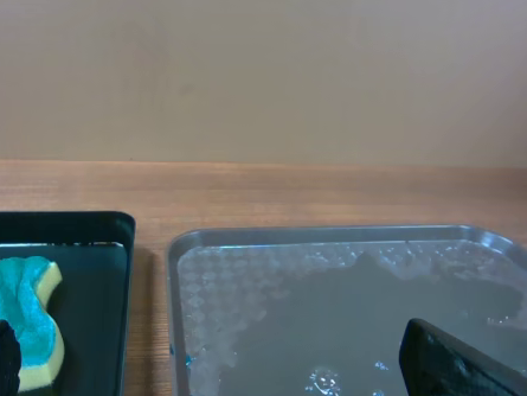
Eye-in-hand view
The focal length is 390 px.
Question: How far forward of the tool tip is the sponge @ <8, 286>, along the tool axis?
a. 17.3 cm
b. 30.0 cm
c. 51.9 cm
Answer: a

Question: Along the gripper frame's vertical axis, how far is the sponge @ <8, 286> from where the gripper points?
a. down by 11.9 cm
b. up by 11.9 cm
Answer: a

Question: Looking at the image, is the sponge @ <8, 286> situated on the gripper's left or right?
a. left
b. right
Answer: a

